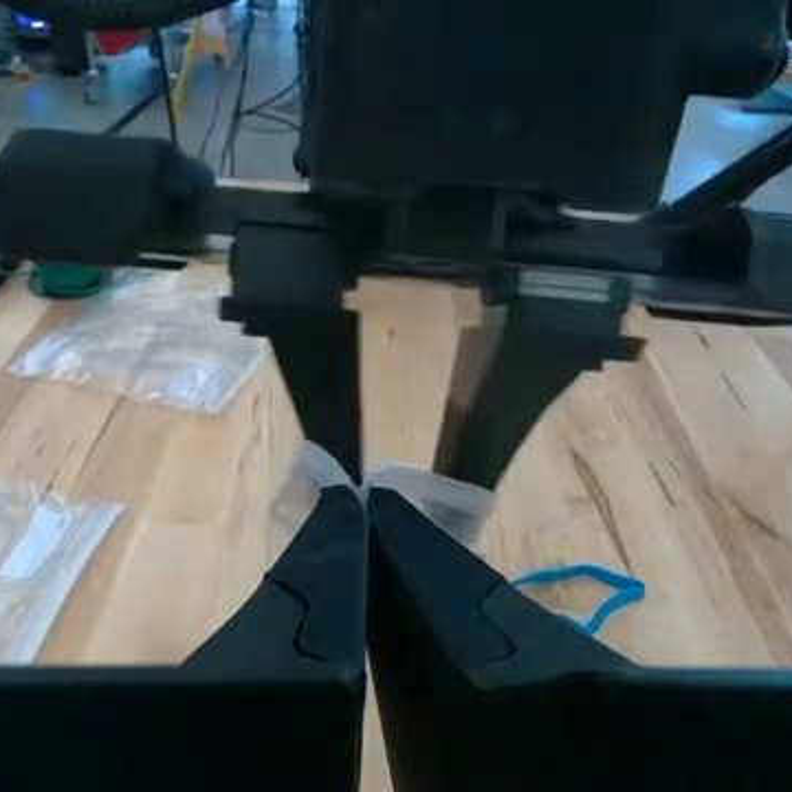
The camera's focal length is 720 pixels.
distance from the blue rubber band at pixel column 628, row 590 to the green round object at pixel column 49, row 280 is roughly 44.6 cm
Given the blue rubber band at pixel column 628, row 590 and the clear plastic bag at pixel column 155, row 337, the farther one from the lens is the clear plastic bag.
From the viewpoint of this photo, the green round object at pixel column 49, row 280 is 54.7 cm away.
